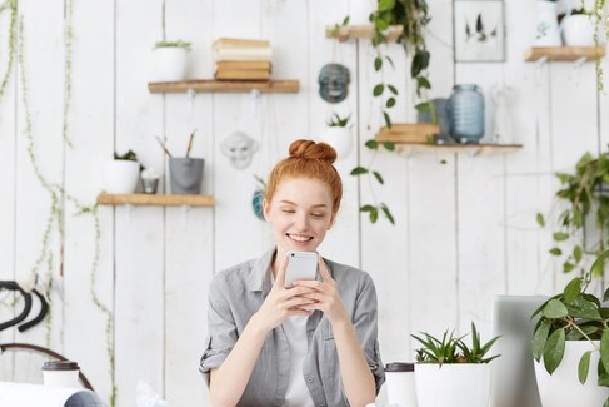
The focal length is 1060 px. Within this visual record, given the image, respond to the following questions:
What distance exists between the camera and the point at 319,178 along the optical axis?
2630 millimetres

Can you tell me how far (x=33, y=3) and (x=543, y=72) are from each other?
1999mm

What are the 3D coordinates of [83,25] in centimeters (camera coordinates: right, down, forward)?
(-85, -68, 405)

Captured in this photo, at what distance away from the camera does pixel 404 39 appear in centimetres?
408

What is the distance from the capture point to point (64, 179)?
13.2 feet

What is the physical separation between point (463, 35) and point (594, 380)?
8.21ft

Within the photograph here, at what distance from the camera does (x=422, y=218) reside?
409 cm

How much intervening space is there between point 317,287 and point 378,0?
1.95m

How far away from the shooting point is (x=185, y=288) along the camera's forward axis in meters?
4.02

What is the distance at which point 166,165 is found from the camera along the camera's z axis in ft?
13.3

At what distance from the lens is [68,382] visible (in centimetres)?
196

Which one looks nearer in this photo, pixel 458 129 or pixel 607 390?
pixel 607 390

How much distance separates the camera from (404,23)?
4.01 m

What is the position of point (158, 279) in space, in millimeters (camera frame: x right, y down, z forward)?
(-554, 289, 4013)

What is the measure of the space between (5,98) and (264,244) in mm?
1127

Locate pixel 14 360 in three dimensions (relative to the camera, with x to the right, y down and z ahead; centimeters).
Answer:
(-108, 58, 394)

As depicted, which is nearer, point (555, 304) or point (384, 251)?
point (555, 304)

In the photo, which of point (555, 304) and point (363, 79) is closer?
point (555, 304)

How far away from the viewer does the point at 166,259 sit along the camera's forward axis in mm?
4020

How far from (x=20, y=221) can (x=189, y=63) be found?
873mm

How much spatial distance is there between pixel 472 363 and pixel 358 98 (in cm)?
240
